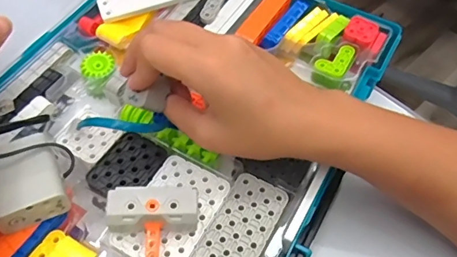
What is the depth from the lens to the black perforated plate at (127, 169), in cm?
31.8
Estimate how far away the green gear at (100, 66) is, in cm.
37.2
